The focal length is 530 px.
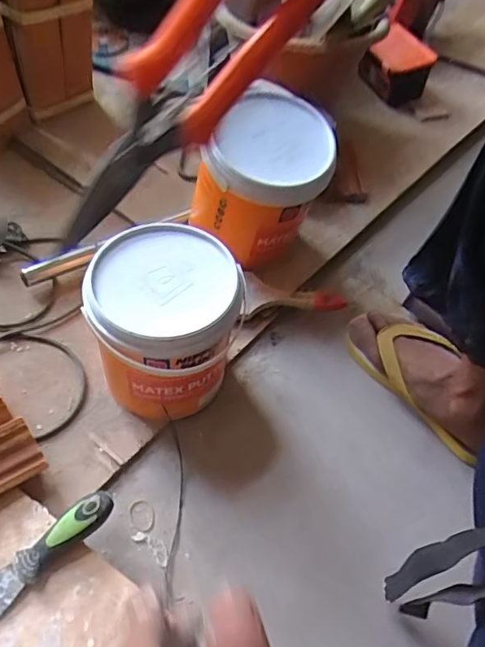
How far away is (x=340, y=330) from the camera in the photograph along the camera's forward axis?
28.67 inches

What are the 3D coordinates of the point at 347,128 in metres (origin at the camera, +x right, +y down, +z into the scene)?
(0.160, -0.298, 0.897)

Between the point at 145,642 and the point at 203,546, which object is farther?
the point at 203,546

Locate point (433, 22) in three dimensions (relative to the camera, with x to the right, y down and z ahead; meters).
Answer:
(0.369, -0.585, 1.177)

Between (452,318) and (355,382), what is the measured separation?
18.9 cm

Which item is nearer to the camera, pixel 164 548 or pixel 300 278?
pixel 164 548

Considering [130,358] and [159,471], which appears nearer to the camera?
[130,358]

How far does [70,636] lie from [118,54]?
0.995 m

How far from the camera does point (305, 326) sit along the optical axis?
721 millimetres

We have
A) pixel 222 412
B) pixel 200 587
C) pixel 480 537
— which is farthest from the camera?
pixel 222 412

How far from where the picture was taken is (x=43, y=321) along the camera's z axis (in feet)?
2.215

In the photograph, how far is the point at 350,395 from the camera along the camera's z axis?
0.666 m

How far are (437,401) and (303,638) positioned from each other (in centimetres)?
29.1

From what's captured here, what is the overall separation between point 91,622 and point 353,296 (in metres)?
0.530

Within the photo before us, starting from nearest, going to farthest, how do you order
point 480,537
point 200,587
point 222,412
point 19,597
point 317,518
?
1. point 480,537
2. point 19,597
3. point 200,587
4. point 317,518
5. point 222,412

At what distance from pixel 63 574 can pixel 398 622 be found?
0.331m

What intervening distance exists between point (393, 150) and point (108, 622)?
0.825 meters

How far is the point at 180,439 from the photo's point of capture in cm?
59.8

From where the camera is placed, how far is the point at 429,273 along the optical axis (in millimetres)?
513

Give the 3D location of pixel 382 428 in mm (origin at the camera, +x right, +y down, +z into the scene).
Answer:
(163, 125, 634)

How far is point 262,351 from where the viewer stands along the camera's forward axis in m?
0.694

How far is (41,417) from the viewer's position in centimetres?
59.2

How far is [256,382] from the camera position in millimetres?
670
